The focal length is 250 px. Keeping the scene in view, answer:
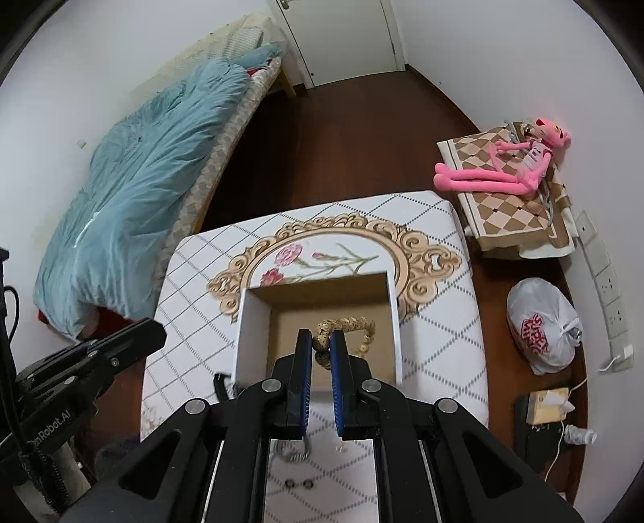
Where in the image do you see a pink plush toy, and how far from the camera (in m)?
(511, 169), 0.575 m

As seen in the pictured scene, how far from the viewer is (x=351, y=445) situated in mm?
242

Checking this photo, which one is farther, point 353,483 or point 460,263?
point 460,263

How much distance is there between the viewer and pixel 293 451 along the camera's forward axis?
0.25 m

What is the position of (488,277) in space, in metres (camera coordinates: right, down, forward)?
(0.552, 0.012, 0.682)

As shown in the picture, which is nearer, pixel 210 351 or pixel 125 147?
pixel 210 351

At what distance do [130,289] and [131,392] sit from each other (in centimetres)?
94.3

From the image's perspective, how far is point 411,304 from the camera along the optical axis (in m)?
0.30

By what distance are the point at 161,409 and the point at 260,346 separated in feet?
0.84

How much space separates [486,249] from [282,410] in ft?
2.15

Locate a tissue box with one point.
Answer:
(547, 406)

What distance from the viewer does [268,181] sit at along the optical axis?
124.6 centimetres

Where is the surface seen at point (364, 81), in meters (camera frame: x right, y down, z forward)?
(0.386, -1.656, 1.633)

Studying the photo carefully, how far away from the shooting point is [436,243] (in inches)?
12.81

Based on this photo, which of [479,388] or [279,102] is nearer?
[479,388]

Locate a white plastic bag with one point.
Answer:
(541, 326)

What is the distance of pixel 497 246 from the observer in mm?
523

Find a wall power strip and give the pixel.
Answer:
(607, 290)

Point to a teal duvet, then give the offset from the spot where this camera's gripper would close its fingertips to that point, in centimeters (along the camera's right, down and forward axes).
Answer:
[133, 193], offset (-45.5, -23.3, 32.7)

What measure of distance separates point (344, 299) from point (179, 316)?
31.4 cm

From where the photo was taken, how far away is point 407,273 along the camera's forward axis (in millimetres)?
321

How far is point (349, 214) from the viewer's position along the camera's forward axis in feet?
1.30

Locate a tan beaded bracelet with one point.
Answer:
[350,324]
